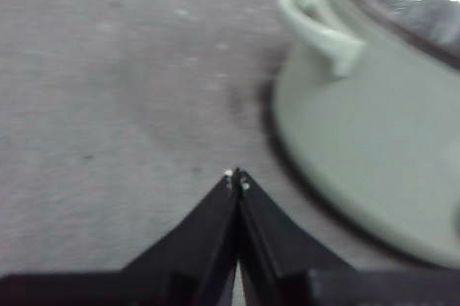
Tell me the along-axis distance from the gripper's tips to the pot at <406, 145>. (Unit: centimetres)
Roughly 10.8 centimetres

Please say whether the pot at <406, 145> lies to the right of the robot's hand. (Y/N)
Y

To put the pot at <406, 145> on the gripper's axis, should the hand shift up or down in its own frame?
Down

